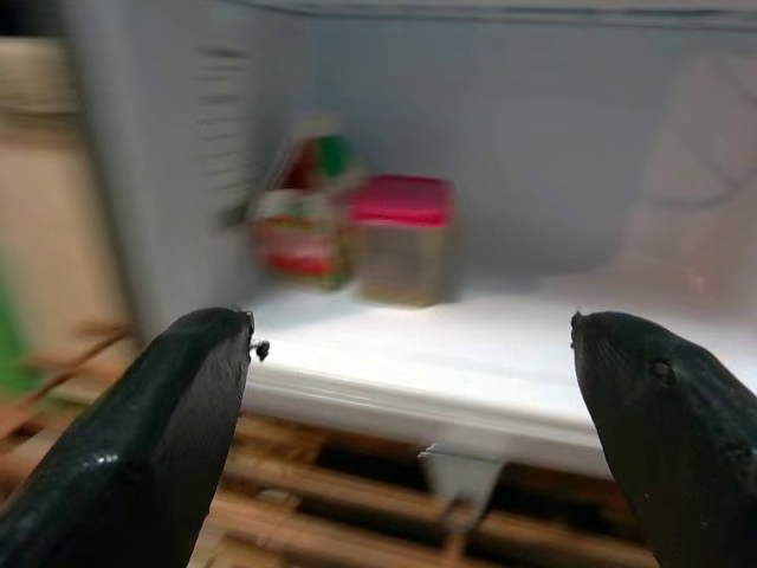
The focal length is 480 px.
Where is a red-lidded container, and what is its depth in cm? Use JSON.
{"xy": [402, 236], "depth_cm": 29.0}
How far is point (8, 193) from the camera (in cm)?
83.8
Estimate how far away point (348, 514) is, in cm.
23.2
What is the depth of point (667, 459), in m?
0.07
